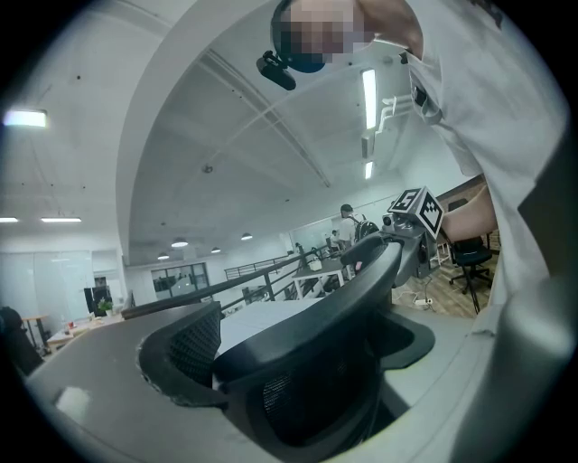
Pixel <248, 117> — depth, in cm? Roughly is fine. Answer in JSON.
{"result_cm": 185}
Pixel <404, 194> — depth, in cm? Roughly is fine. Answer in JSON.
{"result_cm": 23}
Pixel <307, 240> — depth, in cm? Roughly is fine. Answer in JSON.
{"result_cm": 560}
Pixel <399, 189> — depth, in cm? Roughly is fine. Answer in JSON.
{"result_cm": 427}
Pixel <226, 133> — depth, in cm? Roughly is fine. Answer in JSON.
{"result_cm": 204}
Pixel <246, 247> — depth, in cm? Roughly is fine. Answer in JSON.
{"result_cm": 634}
